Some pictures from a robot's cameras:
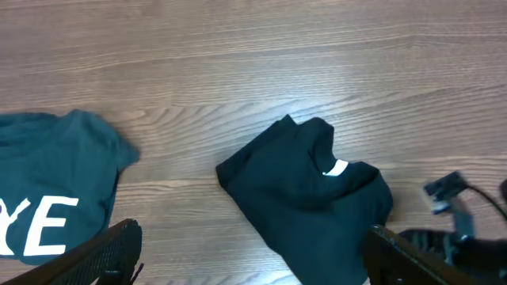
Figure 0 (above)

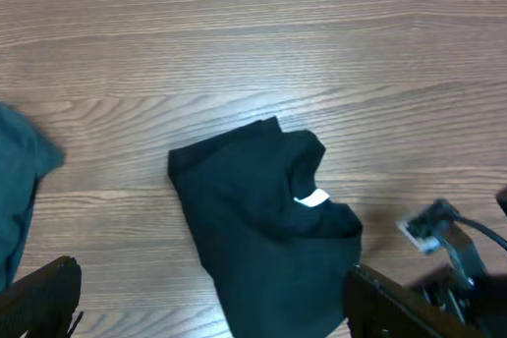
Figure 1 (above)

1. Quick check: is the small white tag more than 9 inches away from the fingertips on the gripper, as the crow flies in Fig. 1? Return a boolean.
True
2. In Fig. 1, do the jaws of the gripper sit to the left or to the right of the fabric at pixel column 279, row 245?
left
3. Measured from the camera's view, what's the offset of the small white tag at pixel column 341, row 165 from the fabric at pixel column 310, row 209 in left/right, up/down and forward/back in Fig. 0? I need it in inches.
right by 2.2, up by 2.6, forward by 1.0
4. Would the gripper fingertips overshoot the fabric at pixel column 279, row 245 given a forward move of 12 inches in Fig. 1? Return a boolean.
True
